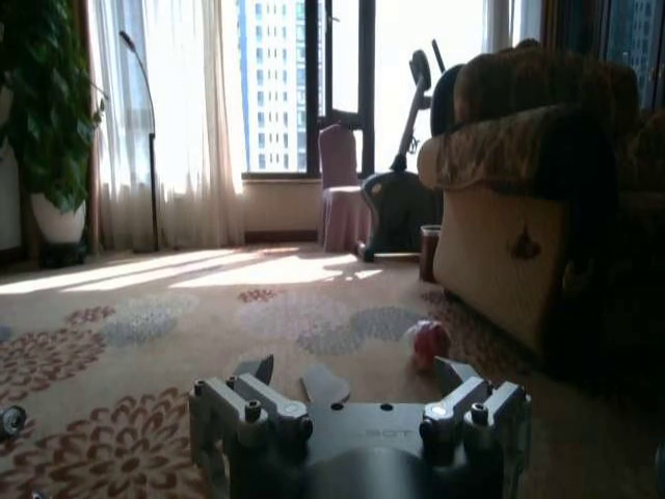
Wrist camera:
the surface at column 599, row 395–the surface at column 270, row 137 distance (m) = 3.17
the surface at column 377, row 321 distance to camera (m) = 1.57
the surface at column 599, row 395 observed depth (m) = 1.04
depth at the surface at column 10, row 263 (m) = 2.60
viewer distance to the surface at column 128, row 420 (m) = 0.93
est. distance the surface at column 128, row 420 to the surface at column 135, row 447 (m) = 0.12
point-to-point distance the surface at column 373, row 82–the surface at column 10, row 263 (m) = 3.41
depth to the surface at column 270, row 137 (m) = 3.54
